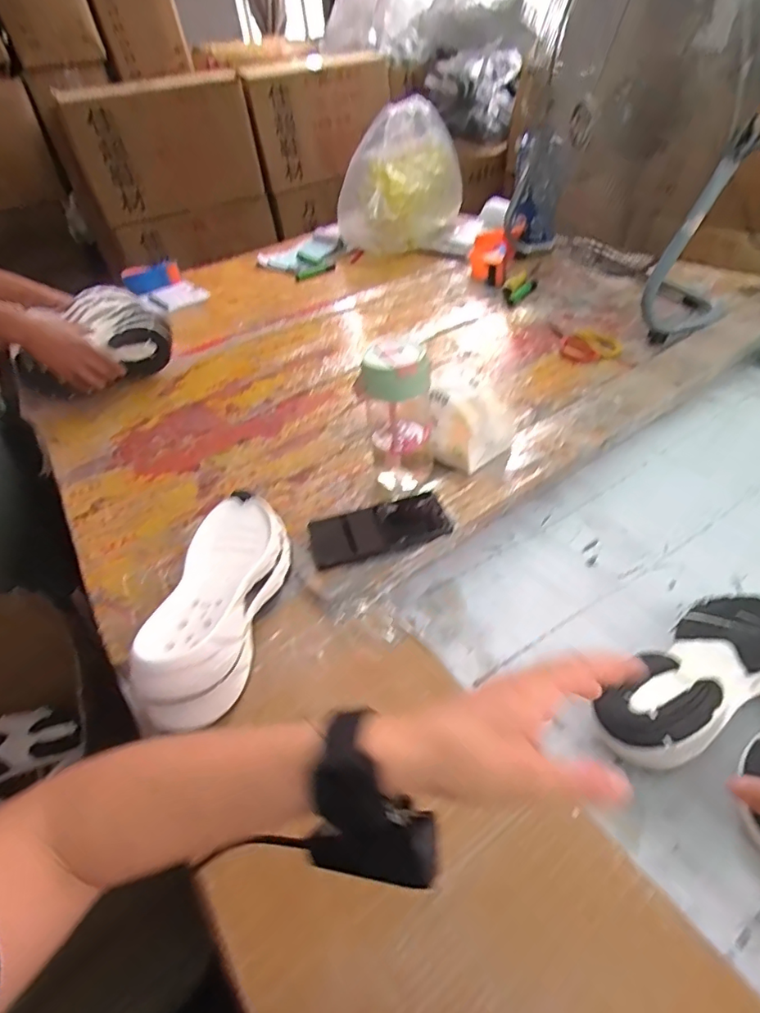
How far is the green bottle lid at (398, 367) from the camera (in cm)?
59.7
